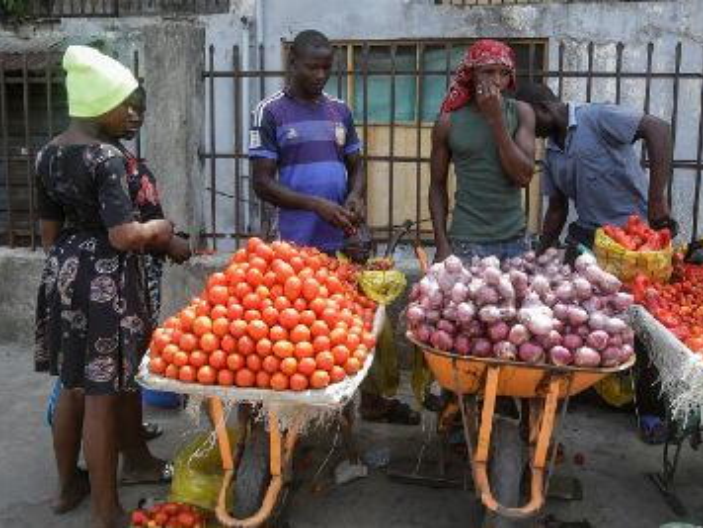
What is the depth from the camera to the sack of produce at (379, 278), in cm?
372.5
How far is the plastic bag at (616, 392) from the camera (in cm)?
443.4
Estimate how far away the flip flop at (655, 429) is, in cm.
467.6
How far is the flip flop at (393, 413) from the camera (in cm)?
487.9
